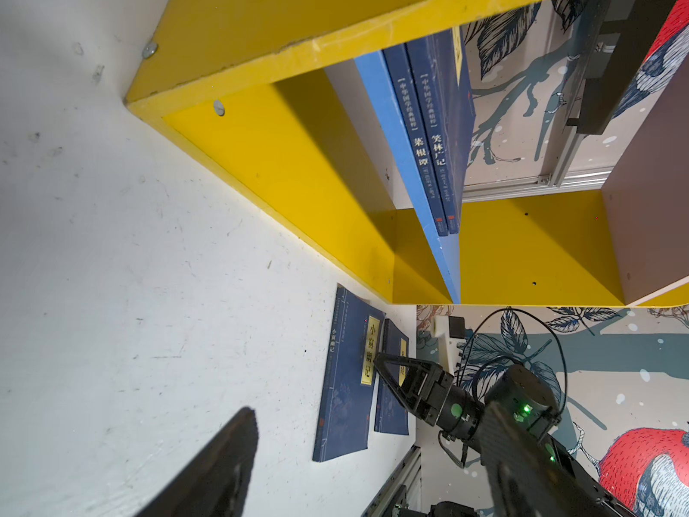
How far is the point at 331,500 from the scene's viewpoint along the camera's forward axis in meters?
0.36

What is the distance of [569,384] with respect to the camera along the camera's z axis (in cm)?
69.4

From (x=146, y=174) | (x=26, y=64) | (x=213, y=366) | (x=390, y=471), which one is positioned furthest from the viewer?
(x=390, y=471)

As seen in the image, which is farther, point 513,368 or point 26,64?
point 513,368

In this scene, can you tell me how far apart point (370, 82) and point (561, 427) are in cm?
89.5

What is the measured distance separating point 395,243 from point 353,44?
1.683ft

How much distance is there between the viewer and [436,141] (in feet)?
0.53

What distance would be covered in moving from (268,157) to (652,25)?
0.43 m

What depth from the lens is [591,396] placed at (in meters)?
0.67

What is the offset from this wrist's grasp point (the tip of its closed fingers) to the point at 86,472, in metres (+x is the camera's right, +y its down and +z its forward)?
(-0.128, 0.045, 0.055)

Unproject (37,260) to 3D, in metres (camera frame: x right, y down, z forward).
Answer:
(-0.131, 0.001, 0.137)

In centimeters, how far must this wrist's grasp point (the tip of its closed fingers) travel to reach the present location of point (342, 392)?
30.3

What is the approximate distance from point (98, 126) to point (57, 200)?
0.04 meters

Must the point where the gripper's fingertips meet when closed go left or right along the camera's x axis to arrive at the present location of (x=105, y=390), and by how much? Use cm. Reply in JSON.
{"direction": "left", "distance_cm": 12.6}

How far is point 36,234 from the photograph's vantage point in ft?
0.45

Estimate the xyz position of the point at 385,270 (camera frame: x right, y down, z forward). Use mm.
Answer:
(80, 21, 552)

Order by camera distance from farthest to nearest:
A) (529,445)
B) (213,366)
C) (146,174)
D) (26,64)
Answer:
(213,366) > (146,174) > (26,64) > (529,445)

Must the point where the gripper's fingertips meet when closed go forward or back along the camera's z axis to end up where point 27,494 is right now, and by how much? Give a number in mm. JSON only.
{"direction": "forward", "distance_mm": 38}

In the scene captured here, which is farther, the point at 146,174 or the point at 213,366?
the point at 213,366

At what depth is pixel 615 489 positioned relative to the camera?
616 millimetres

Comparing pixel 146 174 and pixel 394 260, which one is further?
pixel 394 260

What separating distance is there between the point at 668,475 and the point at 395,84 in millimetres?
965

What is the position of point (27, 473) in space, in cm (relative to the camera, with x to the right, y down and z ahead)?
(-12.9, 8.2, 13.3)

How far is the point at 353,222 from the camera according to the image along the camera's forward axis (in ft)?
1.38

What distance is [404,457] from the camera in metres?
0.69

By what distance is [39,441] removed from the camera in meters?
0.14

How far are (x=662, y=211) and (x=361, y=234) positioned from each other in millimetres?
385
